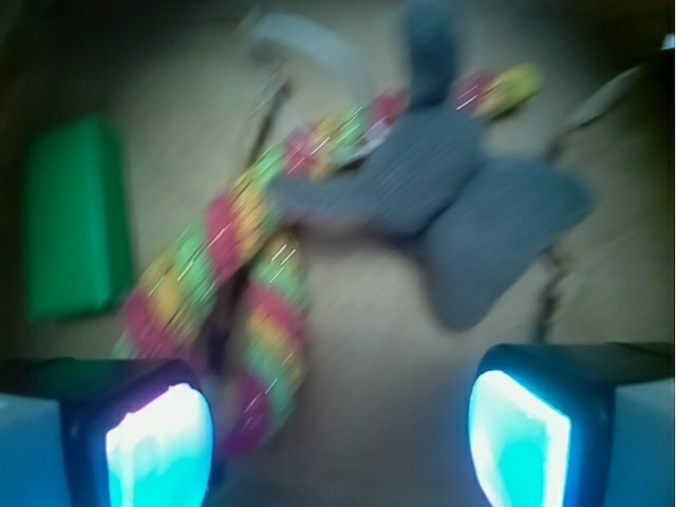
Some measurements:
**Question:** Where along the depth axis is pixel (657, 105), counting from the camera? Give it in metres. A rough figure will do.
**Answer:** about 0.12 m

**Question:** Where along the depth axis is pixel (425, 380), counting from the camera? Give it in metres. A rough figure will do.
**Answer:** about 0.12 m

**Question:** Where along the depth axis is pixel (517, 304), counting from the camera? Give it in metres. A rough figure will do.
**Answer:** about 0.12 m

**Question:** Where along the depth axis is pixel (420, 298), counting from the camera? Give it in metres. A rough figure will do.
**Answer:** about 0.12 m

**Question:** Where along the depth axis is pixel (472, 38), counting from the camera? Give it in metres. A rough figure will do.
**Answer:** about 0.12 m

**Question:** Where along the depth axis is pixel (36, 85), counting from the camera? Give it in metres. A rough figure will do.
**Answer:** about 0.14 m

